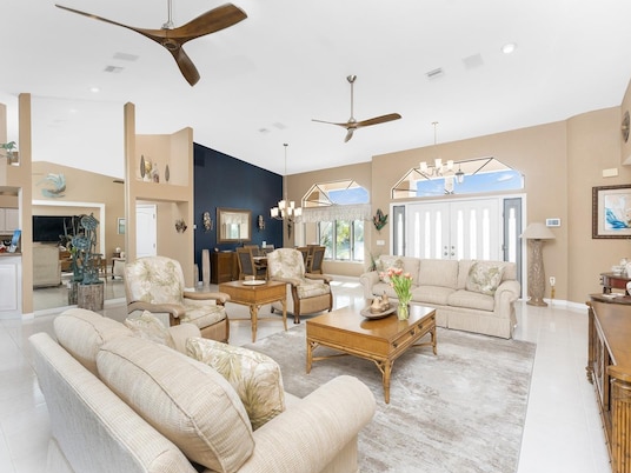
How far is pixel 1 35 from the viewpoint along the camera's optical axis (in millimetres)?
3167

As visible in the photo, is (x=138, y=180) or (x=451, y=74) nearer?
(x=451, y=74)

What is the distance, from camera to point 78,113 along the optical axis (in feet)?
17.2

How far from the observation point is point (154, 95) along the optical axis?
5018 millimetres

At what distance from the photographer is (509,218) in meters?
6.45

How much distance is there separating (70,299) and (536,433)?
257 inches

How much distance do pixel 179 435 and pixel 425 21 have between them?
3.97m

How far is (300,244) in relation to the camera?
10045mm

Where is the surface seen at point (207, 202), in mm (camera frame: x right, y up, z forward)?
(-2703, 834, 8168)

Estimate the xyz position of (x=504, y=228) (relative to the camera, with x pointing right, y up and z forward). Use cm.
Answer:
(346, 14, 647)

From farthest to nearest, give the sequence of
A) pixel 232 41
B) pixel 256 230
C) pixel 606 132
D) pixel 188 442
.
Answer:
pixel 256 230 → pixel 606 132 → pixel 232 41 → pixel 188 442

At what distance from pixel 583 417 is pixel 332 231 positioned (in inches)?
290

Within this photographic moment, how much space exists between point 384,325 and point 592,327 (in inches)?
64.9

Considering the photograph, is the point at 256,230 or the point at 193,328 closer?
the point at 193,328

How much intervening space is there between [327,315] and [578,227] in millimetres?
4931

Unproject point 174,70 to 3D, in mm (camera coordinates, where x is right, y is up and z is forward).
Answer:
(-1838, 2163, 4251)

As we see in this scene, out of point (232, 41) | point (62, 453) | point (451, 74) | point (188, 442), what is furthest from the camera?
point (451, 74)

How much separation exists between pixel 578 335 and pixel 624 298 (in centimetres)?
132

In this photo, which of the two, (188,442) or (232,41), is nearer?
(188,442)

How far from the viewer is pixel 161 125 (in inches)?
253

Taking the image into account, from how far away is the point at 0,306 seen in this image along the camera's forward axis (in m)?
4.62

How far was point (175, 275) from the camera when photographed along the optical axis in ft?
11.6

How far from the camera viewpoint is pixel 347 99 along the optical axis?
17.0ft
